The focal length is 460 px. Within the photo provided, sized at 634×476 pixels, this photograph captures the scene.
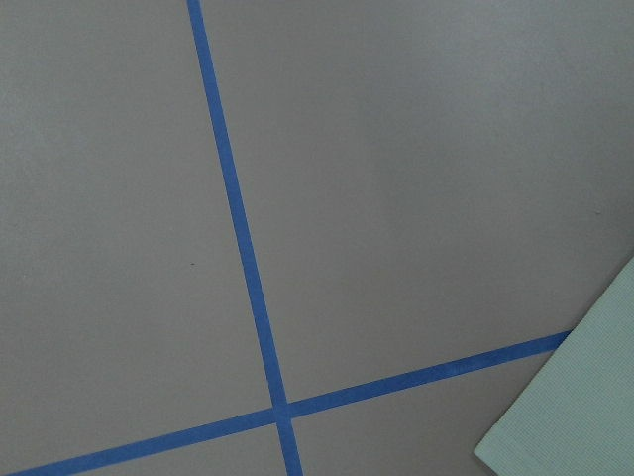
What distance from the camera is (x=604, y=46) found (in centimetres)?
36.5

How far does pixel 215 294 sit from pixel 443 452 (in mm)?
186

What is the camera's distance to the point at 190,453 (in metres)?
0.302

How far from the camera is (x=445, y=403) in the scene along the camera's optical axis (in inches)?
12.17

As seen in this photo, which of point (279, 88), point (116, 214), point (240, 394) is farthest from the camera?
point (279, 88)

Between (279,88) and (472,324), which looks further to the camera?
(279,88)

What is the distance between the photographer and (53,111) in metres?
0.349

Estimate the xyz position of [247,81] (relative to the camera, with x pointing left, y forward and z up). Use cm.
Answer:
(5.4, 35.5, 12.3)

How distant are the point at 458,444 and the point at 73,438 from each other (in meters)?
0.254

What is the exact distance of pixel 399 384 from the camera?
0.311 metres

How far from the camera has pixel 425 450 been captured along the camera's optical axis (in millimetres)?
303

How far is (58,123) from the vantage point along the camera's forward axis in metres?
0.347

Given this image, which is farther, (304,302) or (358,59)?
(358,59)

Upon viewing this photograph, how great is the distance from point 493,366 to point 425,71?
0.224 metres

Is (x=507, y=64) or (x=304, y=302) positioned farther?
(x=507, y=64)

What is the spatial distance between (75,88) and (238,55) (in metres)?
0.127

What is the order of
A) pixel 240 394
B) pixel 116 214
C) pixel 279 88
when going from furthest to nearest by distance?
pixel 279 88
pixel 116 214
pixel 240 394

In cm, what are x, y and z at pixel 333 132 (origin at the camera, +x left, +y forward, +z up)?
(-1.2, 34.8, 8.2)

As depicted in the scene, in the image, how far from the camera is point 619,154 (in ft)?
1.135

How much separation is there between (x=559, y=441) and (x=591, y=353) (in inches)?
2.49

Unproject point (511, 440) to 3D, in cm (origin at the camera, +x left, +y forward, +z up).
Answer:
(-12.7, 30.2, -13.1)

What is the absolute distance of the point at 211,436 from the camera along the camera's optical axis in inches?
11.96

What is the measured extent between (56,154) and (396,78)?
263 millimetres
